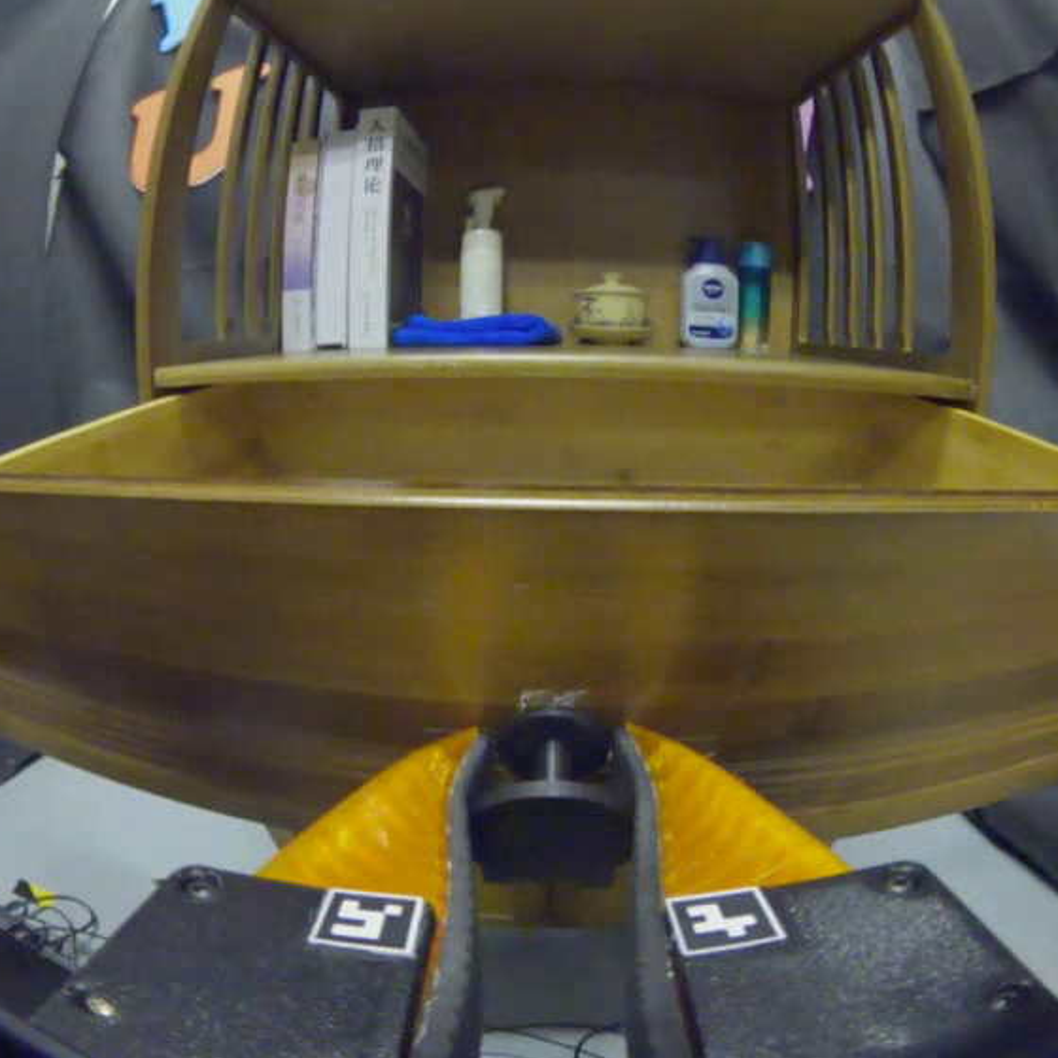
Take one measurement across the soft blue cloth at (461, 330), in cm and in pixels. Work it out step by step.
Physical size ≈ 14.3 cm
Edges: (395, 330), (556, 330)
Apparent size = 556 − 395 = 161 px
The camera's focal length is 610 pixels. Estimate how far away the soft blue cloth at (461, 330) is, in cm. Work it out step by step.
Depth = focal length × physical size / apparent size = 610 × 14.3 / 161 = 54.2 cm
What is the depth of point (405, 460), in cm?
39.4
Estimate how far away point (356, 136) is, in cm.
43.8
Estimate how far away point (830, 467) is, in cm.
39.3
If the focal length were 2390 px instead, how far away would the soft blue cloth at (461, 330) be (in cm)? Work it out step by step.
Depth = focal length × physical size / apparent size = 2390 × 14.3 / 161 = 212.3 cm
